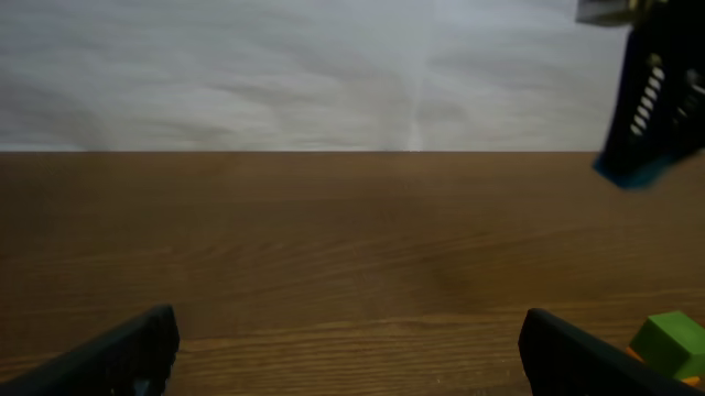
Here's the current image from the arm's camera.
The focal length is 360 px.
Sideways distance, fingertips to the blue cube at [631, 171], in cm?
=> right: 16.1 centimeters
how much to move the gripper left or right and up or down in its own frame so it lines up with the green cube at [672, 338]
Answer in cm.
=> right: 19.2 centimeters / down: 9.6 centimeters
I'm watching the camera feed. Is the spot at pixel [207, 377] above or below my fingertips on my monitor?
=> below
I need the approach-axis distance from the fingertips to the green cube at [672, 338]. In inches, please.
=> 3.8 inches
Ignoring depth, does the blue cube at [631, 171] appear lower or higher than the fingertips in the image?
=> higher
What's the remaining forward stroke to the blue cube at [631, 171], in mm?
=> 135 millimeters
